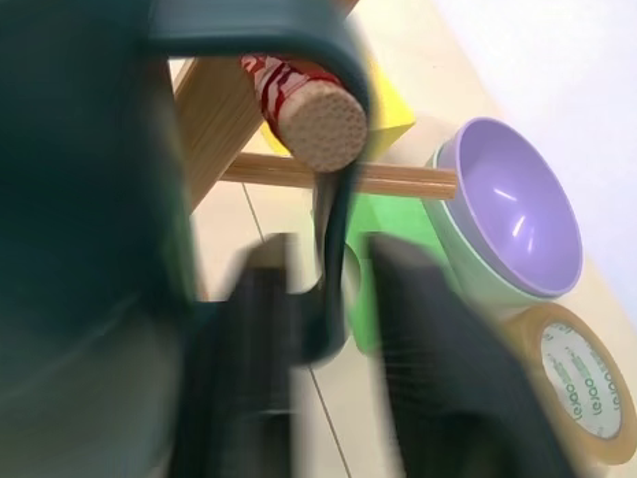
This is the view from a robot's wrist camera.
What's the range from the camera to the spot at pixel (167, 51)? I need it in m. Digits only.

0.063

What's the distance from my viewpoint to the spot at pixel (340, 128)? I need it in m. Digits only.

0.068

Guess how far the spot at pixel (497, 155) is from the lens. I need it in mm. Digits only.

418

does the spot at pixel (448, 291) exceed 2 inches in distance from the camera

yes

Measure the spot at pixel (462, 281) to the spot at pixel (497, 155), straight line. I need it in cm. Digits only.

11.4

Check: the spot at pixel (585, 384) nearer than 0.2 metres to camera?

no

